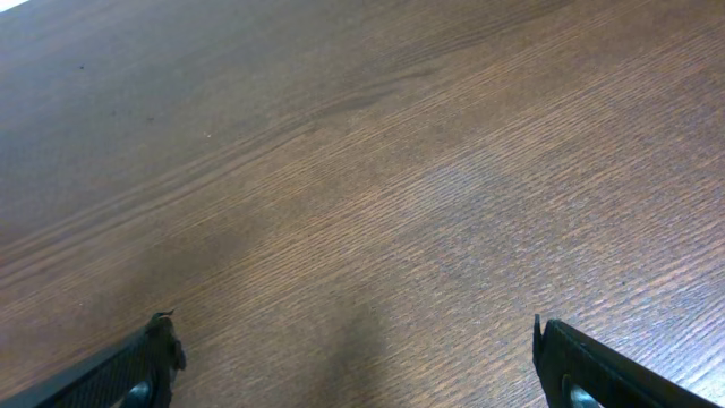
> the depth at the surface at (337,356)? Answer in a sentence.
Relative to the camera, the surface at (337,356) sits at a depth of 17.8cm.
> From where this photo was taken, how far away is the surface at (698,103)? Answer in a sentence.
The distance between the lens and the surface at (698,103) is 21.5cm.
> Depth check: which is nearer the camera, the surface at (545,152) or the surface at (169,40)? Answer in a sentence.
Of the surface at (545,152) and the surface at (169,40), the camera is closer to the surface at (545,152).
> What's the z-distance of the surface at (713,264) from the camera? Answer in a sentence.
The distance between the lens and the surface at (713,264) is 17.0cm.
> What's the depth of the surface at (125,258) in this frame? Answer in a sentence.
The camera sees the surface at (125,258) at a depth of 22.9cm.
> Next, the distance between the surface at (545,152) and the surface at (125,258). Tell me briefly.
Straight-line distance, the surface at (545,152) to the surface at (125,258): 26.5cm.
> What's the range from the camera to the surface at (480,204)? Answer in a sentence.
The scene depth at the surface at (480,204) is 20.6cm.
